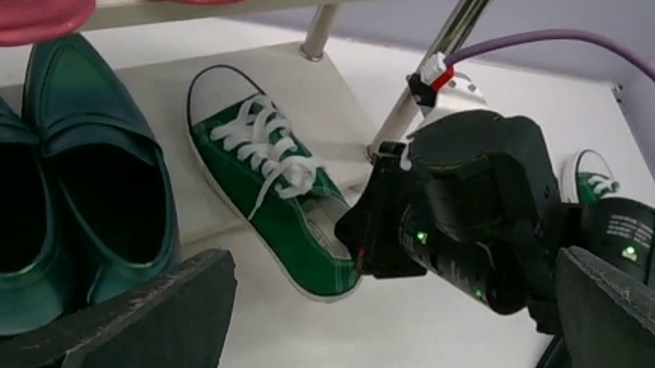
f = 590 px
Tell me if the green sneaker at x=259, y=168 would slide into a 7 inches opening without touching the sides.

yes

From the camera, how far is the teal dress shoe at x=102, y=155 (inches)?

The depth is 17.6 inches.

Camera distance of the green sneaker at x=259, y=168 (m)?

The depth is 0.521 metres.

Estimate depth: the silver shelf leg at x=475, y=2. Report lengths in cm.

The camera is 49.4 centimetres from the silver shelf leg at x=475, y=2.

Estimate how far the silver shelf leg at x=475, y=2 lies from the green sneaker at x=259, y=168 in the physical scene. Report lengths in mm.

Approximately 234 millimetres.

